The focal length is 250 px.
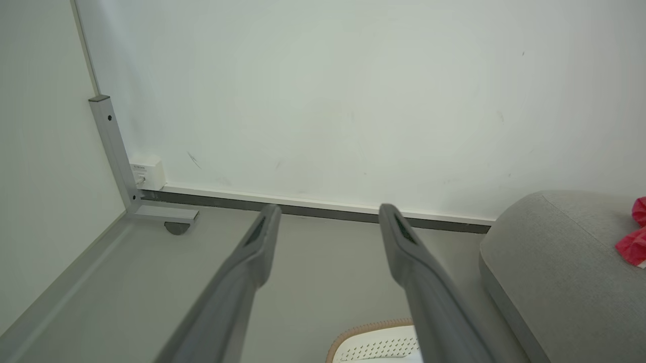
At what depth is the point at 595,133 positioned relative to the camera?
71.9 cm

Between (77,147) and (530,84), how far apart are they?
1.11 metres

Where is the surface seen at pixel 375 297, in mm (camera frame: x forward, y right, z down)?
(645, 135, 276)

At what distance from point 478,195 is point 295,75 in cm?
71.9

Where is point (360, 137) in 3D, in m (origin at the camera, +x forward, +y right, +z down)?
(0.728, 0.107, -0.162)

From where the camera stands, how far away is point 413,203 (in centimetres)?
86.3

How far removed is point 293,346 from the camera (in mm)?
514

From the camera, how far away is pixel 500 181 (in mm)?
816

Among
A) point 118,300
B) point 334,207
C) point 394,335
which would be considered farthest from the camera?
point 334,207

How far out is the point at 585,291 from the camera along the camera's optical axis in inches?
16.03

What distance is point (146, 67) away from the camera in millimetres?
617

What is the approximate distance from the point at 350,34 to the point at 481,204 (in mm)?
718

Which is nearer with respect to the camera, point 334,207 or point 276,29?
point 276,29

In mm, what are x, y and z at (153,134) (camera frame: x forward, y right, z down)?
(713, -506, -171)

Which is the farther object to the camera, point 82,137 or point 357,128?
point 357,128

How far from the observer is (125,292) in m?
0.55

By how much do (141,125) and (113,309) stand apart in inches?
19.41

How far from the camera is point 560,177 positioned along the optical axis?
2.651 ft

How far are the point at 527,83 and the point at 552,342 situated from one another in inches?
24.79

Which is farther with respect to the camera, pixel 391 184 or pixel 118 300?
pixel 391 184

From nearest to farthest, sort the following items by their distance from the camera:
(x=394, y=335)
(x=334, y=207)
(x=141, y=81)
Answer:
(x=394, y=335) < (x=141, y=81) < (x=334, y=207)

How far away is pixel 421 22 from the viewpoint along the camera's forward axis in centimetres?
57.3

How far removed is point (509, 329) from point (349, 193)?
0.57 metres
